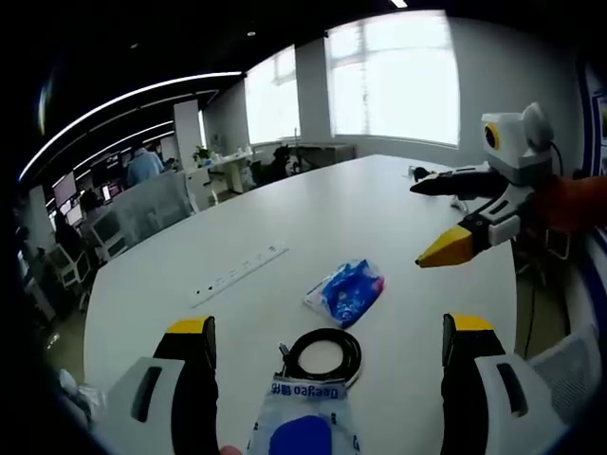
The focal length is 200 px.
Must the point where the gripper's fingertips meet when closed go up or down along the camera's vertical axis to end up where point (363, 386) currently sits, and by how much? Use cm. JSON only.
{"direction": "down", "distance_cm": 16.0}

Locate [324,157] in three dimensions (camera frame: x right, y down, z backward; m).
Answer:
(0.026, -0.954, -2.415)

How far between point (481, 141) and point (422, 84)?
0.864 metres

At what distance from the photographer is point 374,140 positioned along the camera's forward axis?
2234mm

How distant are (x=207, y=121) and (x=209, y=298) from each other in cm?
672.7

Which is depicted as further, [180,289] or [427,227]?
[427,227]

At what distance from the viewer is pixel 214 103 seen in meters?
4.343

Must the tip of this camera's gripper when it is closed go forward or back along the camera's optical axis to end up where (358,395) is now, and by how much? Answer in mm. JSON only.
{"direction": "forward", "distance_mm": 77}

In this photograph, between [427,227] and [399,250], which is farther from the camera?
[427,227]

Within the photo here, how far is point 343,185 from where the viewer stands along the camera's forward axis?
0.970m

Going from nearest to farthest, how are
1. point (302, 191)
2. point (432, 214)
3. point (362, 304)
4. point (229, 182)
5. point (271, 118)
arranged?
point (362, 304), point (432, 214), point (302, 191), point (271, 118), point (229, 182)

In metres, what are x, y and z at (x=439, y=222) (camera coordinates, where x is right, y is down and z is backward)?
(0.388, -0.037, -0.588)

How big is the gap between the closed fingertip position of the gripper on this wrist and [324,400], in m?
0.175

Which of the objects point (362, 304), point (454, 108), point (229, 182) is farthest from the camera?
point (229, 182)

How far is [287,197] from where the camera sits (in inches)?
34.29

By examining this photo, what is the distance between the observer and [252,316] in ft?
1.105

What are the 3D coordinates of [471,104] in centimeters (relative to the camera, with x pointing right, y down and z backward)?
(146.4, -126.4, -124.9)

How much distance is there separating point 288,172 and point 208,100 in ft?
15.155

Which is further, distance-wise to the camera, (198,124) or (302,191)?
(198,124)

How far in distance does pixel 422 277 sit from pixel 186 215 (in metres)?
1.191

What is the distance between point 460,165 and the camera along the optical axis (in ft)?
5.442

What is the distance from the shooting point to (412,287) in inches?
14.45

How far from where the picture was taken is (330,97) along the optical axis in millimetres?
2305

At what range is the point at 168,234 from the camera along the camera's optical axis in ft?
2.188

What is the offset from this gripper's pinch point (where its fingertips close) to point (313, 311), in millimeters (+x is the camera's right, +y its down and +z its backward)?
(-14, 90, -219)

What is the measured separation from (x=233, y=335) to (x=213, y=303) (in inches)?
4.02

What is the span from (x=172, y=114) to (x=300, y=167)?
14.539ft
